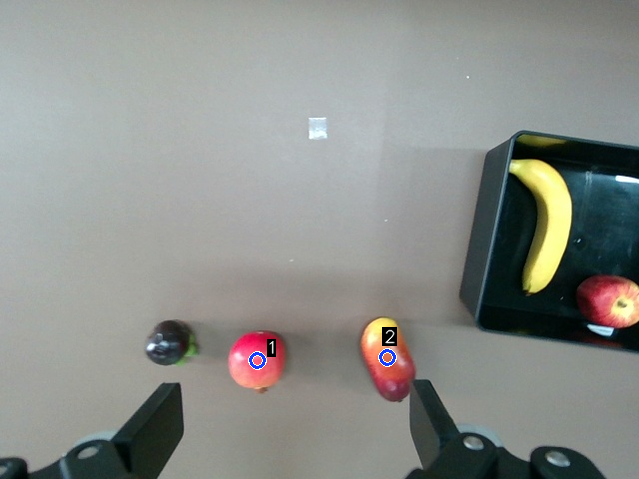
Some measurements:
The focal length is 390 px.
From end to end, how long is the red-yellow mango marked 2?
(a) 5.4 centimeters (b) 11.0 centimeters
(b)

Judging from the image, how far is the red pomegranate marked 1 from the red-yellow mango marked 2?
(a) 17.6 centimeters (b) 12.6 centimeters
(a)

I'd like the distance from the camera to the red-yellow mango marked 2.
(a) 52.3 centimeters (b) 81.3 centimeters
(a)

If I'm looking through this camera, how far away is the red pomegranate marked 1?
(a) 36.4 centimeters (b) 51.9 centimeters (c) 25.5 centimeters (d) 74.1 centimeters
(b)

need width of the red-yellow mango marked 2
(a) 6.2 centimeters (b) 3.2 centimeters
(a)

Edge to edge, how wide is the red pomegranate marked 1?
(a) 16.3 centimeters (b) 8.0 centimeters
(b)

